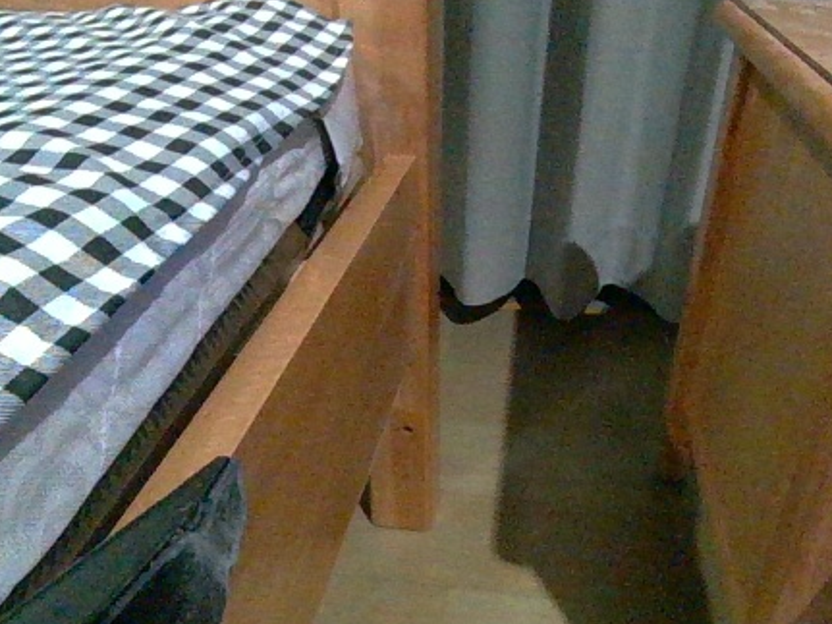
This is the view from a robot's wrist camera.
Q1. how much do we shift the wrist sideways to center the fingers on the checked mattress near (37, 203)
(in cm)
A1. 15 cm to the left.

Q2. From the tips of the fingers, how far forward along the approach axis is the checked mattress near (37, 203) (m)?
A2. 0.15 m.

